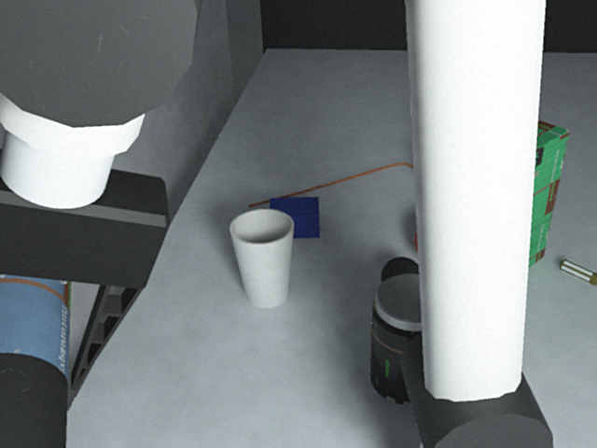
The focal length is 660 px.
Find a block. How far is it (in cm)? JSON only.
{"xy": [300, 215], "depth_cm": 101.4}
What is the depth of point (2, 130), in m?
0.79
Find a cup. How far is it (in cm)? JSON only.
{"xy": [265, 258], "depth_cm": 84.3}
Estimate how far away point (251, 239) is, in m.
0.91
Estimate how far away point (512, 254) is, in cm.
40.2
